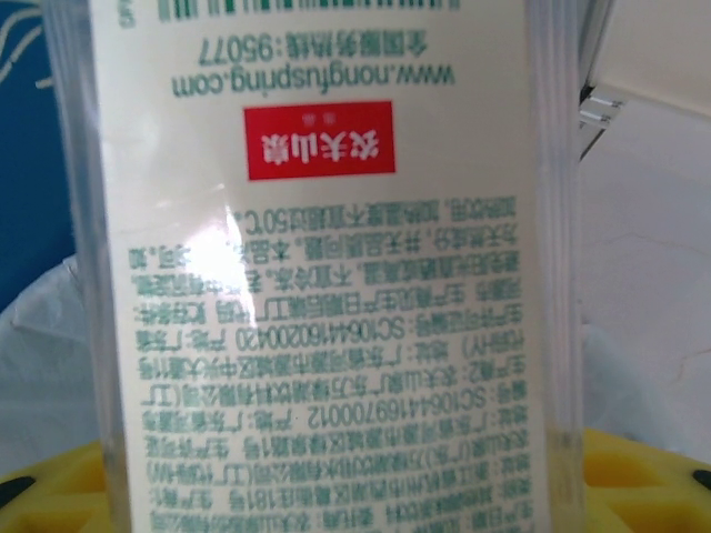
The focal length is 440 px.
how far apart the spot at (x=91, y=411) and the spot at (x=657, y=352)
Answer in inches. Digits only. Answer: 17.0
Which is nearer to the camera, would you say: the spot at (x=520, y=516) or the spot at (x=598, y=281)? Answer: spot at (x=520, y=516)
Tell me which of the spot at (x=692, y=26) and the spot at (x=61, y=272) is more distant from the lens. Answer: spot at (x=692, y=26)
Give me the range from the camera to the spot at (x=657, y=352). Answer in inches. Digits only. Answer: 15.1
